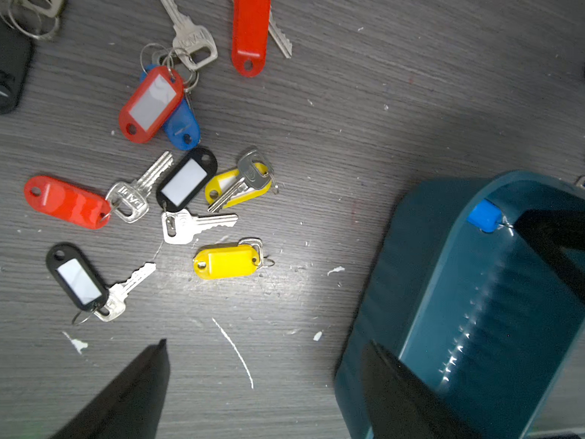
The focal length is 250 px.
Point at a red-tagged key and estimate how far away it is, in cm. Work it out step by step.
Position in the image: (156, 97)
Endpoints: (127, 138), (175, 71)
Size in pixels = √((175 - 127)² + (138 - 71)²) = 82 px
True size ≈ 4.8 cm
Distance from the camera = focal length · true size / size in pixels = 250 · 4.8 / 82 = 14.6 cm
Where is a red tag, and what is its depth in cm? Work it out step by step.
Position in the image: (249, 46)
Endpoints: (233, 37), (267, 39)
Size in pixels = √((267 - 233)² + (39 - 37)²) = 34 px
True size ≈ 2.1 cm
Distance from the camera = focal length · true size / size in pixels = 250 · 2.1 / 34 = 15.4 cm
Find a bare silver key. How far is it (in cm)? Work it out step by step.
Position in the image: (114, 306)
Endpoints: (101, 320), (141, 267)
Size in pixels = √((141 - 101)² + (320 - 267)²) = 66 px
True size ≈ 4.7 cm
Distance from the camera = focal length · true size / size in pixels = 250 · 4.7 / 66 = 17.8 cm
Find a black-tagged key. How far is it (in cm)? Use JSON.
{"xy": [3, 55], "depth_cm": 13.5}
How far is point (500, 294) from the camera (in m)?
0.246
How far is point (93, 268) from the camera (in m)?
0.175
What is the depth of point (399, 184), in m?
0.209
